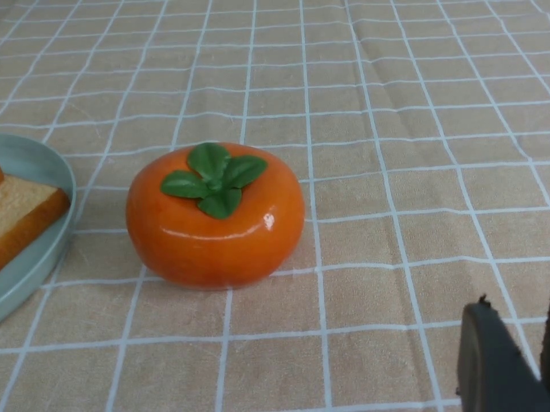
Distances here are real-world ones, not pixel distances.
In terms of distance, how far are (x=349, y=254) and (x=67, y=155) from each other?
0.22 metres

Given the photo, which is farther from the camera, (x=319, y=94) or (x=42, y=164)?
(x=319, y=94)

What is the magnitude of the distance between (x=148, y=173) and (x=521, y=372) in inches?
8.45

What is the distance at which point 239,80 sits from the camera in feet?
1.46

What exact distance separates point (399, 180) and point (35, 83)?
32.7cm

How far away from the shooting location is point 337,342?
0.25m

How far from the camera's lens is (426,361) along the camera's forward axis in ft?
0.78

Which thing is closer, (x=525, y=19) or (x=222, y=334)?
(x=222, y=334)

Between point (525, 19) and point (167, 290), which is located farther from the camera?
point (525, 19)

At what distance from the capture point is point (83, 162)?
37.6 centimetres

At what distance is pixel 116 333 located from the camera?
266mm

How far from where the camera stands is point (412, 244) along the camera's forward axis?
0.956ft

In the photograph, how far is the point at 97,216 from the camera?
332mm

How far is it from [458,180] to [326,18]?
0.27 m

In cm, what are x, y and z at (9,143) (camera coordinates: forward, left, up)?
(36.9, 17.8, 4.2)

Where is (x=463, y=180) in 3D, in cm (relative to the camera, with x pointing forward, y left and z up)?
(32.8, -12.2, 1.7)

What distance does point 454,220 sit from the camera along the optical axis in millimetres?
303

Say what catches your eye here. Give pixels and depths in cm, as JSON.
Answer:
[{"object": "persimmon", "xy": [214, 220], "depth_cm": 24.6}]
